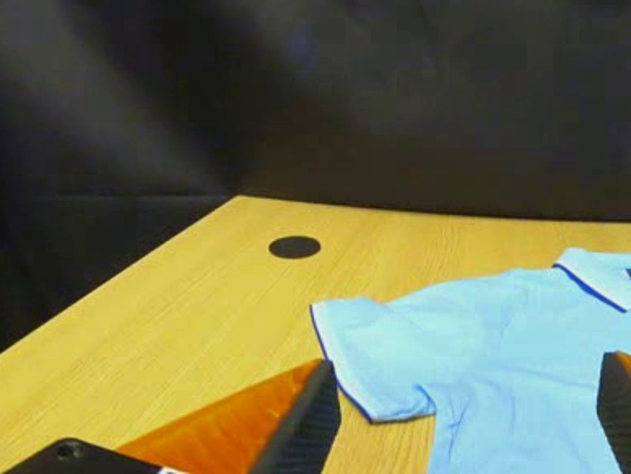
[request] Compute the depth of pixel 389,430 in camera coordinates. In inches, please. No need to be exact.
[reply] Approx. 11 in.
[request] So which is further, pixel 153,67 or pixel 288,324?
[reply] Pixel 153,67.
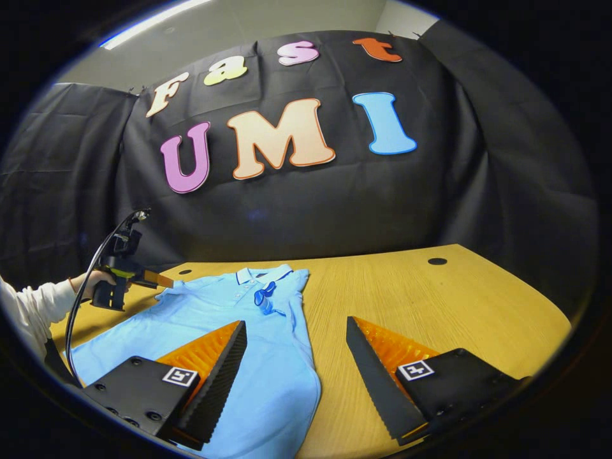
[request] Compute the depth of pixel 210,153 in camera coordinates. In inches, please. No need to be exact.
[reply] Approx. 26 in.
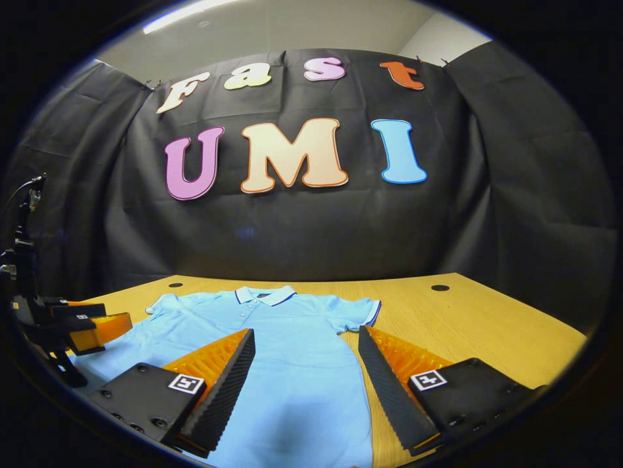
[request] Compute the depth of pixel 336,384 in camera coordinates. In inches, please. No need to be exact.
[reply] Approx. 7 in.
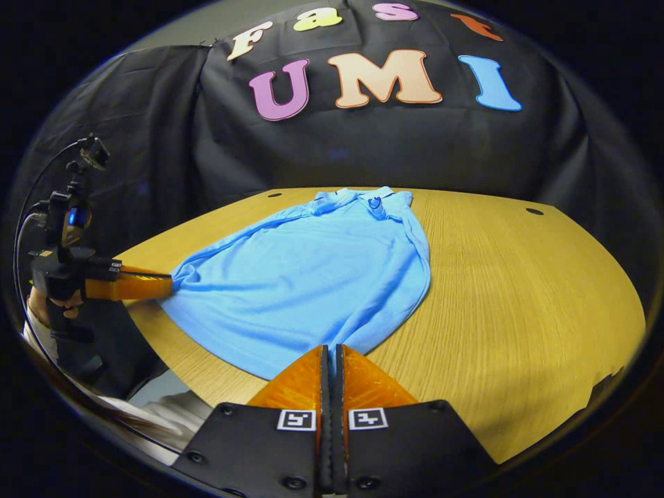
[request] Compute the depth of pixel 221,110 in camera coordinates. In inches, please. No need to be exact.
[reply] Approx. 29 in.
